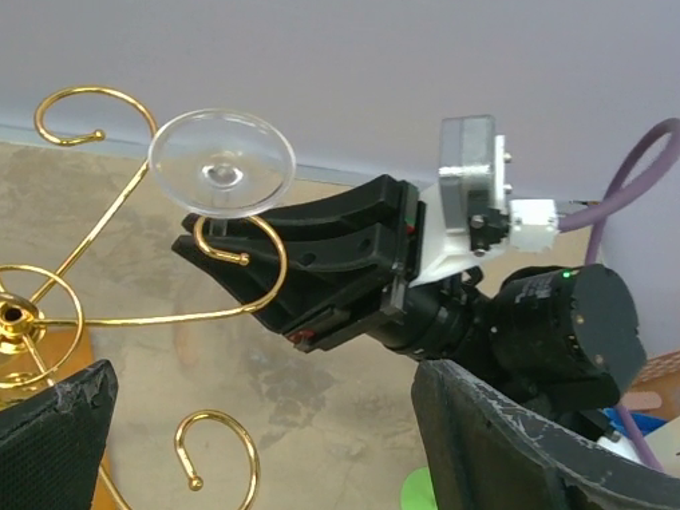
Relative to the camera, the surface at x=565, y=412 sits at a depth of 30.9 cm.
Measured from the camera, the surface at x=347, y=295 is 29.5 cm away.
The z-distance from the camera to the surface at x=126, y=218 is 63.0 cm.
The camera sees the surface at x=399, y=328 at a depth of 31.5 cm.
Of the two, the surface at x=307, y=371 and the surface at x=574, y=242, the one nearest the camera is the surface at x=307, y=371.
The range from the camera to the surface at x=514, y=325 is 30.0 cm.
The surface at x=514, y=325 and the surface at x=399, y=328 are 6.0 cm apart.
